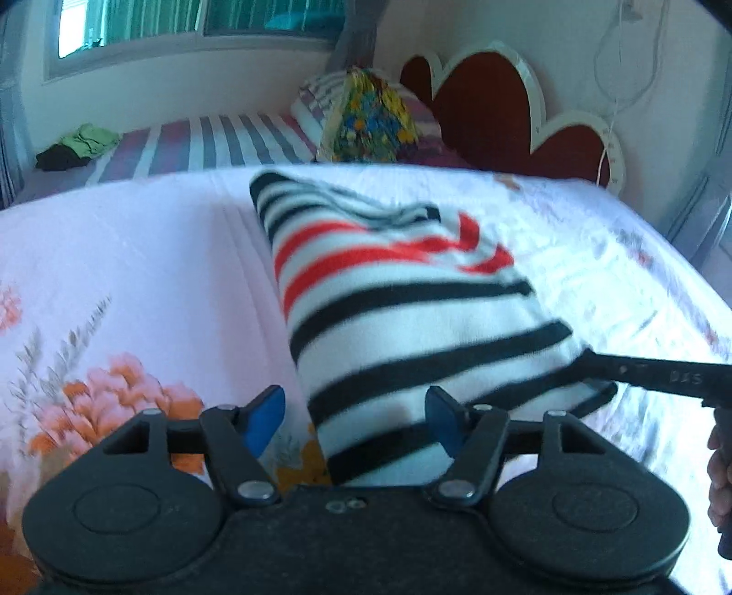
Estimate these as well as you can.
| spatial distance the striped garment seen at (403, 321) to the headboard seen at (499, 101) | 53.8 inches |
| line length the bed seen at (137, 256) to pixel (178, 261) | 1.7 inches |
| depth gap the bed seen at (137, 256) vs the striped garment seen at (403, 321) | 2.8 inches |
